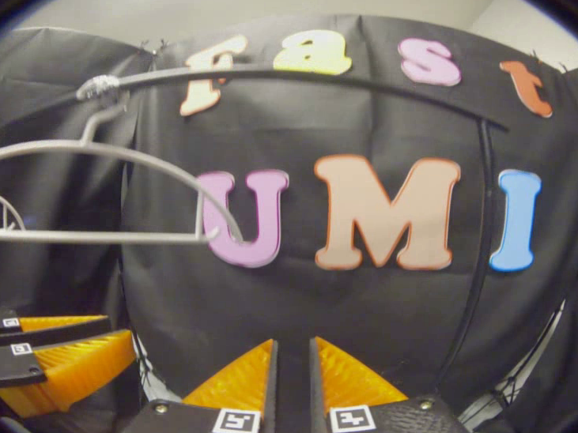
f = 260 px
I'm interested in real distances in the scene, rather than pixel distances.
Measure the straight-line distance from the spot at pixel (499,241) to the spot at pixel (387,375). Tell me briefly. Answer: Roughly 52cm in a straight line.
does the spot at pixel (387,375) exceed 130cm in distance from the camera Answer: Nope.
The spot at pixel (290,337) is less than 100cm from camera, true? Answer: Yep.
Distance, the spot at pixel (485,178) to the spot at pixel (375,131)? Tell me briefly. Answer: Just about 37cm.
